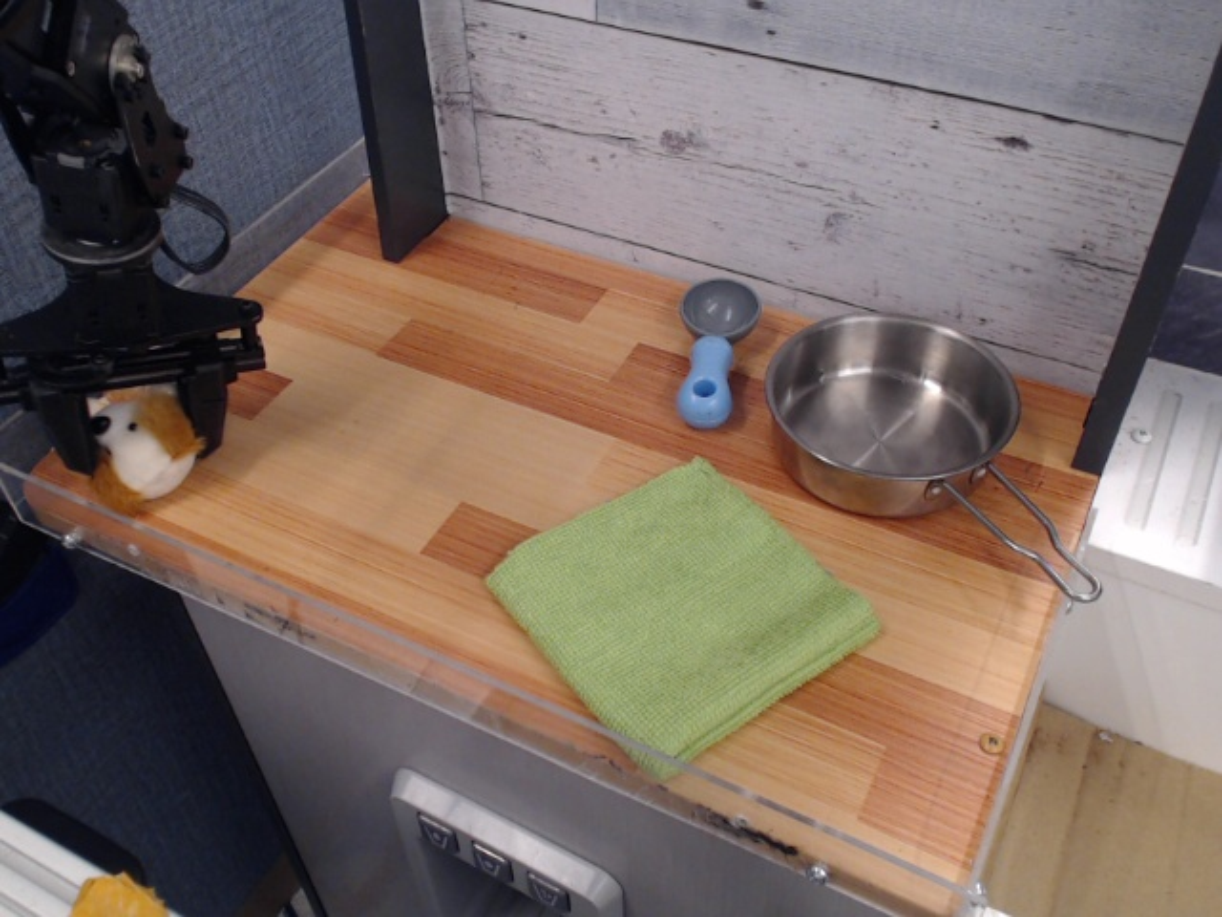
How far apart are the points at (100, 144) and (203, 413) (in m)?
0.119
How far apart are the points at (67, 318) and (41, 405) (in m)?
0.034
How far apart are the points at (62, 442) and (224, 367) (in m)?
0.069
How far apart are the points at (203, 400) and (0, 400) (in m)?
0.072
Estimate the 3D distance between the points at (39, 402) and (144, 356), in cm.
4.2
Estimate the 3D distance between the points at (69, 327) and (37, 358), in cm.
1.7
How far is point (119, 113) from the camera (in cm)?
36.6
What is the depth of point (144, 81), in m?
0.370
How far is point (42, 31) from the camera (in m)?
0.319
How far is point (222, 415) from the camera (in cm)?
47.1
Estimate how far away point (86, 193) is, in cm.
38.5
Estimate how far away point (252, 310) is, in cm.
45.6
